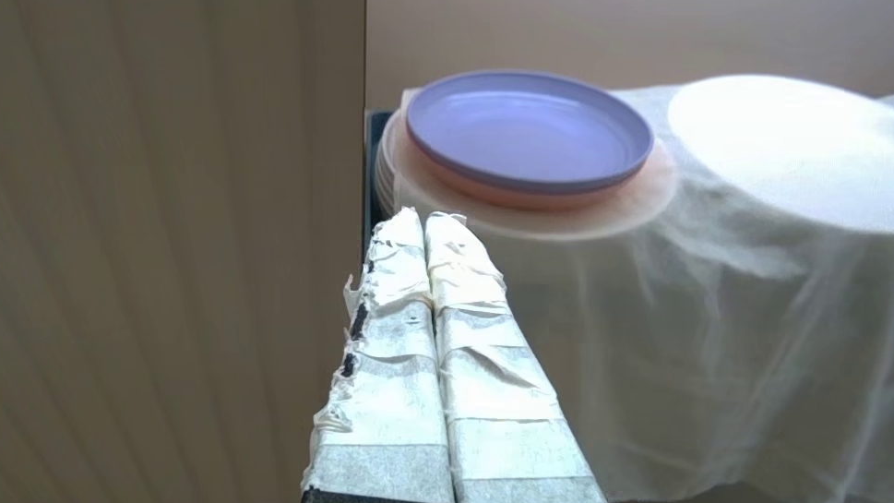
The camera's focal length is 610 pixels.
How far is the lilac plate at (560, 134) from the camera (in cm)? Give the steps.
Physical size ≈ 19.5 cm
Edge pixels: (407, 121), (653, 143)
Size in pixels = sqrt((653 - 407)^2 + (143 - 121)^2) = 247 px
Distance from the camera = focal length * physical size / size in pixels = 610 * 19.5 / 247 = 48.2 cm
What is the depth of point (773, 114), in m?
0.561
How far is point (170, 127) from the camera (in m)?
0.321
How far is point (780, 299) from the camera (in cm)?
45.3
